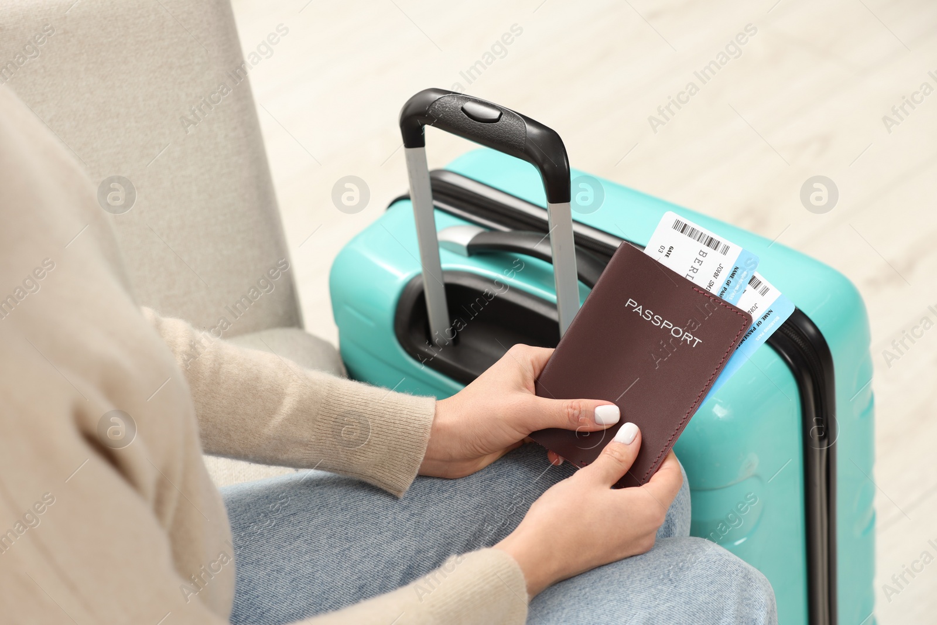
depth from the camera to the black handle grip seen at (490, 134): 33.4 inches
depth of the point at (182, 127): 41.3 inches
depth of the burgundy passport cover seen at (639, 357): 33.3 inches
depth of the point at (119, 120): 40.5 inches
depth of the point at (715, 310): 32.1 inches
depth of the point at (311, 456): 33.8 inches
